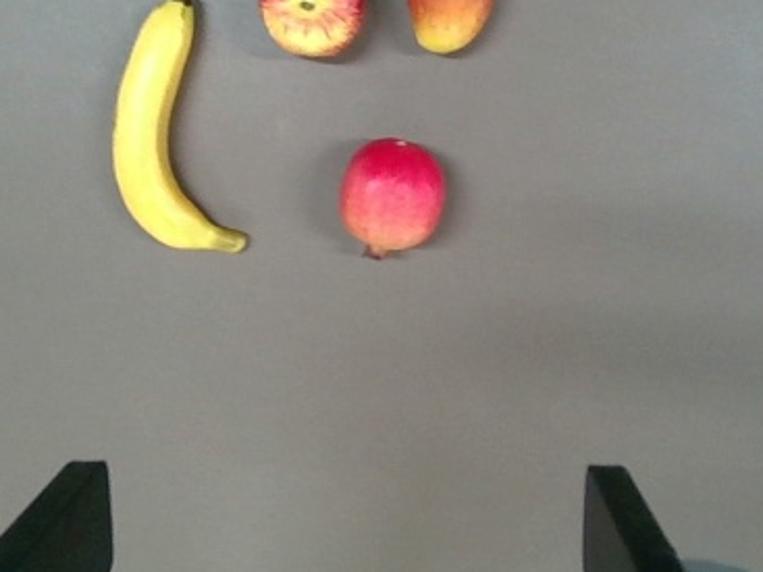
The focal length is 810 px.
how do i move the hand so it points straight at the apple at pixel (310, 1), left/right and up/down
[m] 0.048 m left and 0.164 m up to line up with the apple at pixel (310, 1).
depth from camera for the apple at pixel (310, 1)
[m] 0.542 m, roughly.
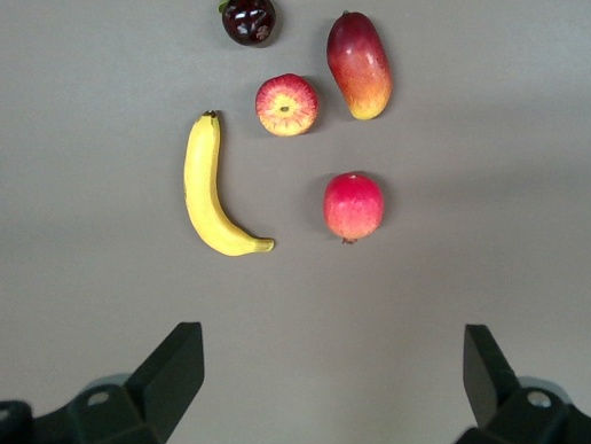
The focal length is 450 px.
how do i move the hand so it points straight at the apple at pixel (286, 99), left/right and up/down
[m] 0.073 m left and 0.122 m up to line up with the apple at pixel (286, 99).
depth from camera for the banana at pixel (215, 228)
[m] 0.546 m, roughly.
